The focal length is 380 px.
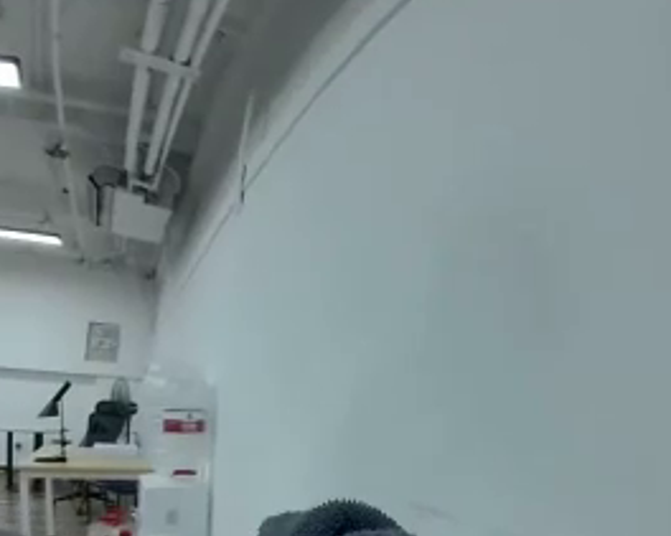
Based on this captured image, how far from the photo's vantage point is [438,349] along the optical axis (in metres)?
0.539

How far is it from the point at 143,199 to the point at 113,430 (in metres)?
2.335

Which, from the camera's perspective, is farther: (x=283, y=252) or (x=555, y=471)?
(x=283, y=252)

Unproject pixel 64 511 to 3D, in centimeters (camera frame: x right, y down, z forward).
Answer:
(-279.6, 218.9, 282.9)

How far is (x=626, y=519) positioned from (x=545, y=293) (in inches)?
10.19

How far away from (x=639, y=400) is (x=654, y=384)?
20mm

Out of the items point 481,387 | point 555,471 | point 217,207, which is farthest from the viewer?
point 217,207

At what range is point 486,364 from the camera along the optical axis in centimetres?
45.5

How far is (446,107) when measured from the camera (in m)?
0.692

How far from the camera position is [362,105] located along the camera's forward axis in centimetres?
99.1

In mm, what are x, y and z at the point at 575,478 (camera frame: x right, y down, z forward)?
(245, 193, 302)

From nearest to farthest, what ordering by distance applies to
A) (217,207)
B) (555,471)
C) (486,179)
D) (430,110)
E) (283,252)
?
1. (555,471)
2. (486,179)
3. (430,110)
4. (283,252)
5. (217,207)

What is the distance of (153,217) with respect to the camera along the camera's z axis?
3.420m

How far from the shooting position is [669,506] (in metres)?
0.218

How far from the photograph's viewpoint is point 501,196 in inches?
20.52

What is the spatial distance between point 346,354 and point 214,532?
1129 mm

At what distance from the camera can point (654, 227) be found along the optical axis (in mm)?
331

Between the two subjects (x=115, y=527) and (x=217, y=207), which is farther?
(x=217, y=207)

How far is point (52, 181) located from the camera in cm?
360.3

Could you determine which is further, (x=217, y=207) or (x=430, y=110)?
(x=217, y=207)

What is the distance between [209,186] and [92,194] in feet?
4.581

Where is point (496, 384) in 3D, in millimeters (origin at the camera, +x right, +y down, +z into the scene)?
(198, 133, 430)

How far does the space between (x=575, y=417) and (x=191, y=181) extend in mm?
3468
